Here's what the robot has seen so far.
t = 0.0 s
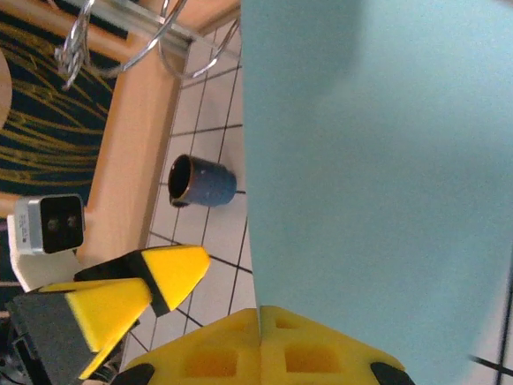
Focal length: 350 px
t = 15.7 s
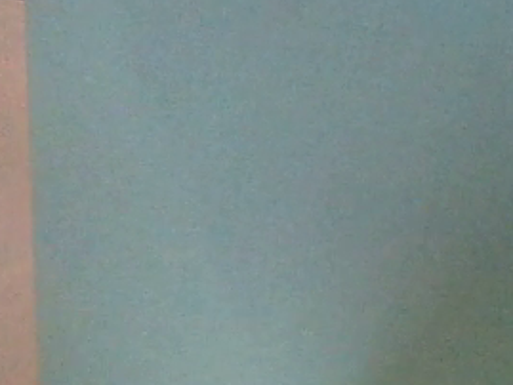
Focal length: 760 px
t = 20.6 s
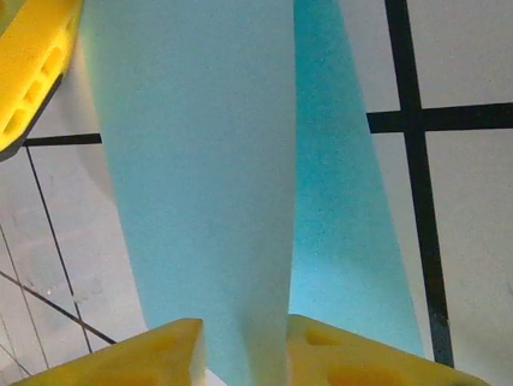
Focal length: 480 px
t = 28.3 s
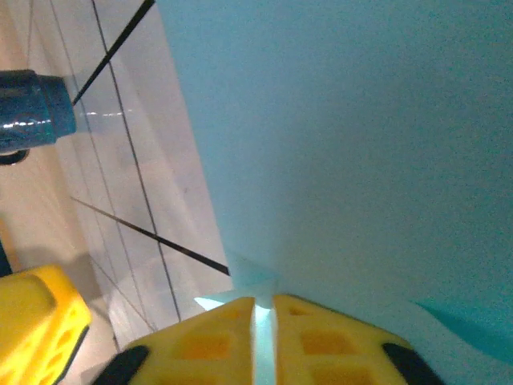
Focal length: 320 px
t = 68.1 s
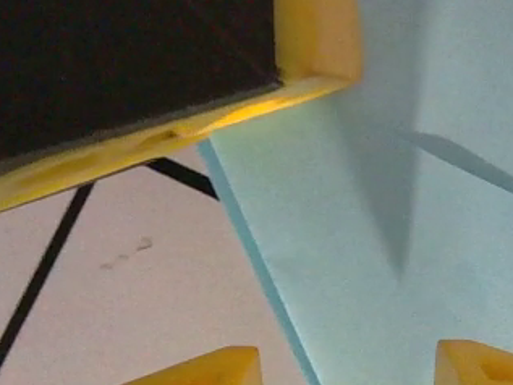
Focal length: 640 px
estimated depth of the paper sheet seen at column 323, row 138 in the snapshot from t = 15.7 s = 0.08 m
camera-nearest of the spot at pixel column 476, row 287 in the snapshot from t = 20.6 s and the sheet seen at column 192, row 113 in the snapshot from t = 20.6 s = The spot at pixel column 476, row 287 in the snapshot from t = 20.6 s
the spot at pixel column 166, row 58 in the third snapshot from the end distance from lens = 0.12 m
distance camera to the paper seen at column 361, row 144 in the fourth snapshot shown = 0.06 m
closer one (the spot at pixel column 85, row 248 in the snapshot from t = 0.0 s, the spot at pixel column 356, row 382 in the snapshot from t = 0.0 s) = The spot at pixel column 356, row 382 in the snapshot from t = 0.0 s
